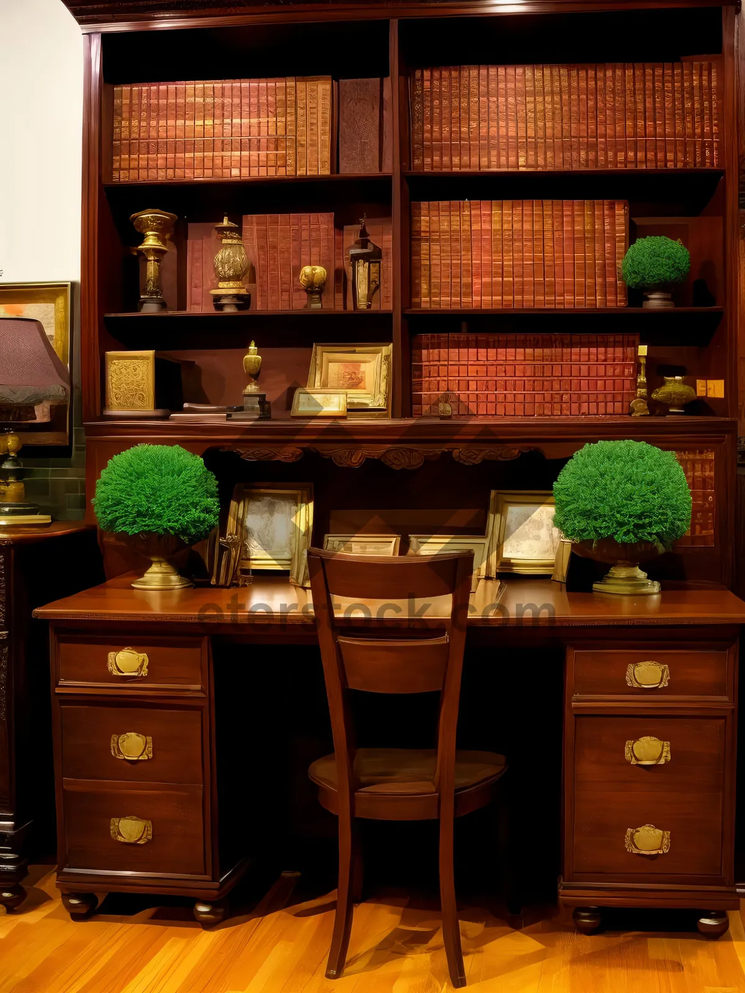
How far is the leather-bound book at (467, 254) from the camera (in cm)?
260.0
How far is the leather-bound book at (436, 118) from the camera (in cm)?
257.0
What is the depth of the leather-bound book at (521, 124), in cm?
254.9
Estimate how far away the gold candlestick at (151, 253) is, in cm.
268.4
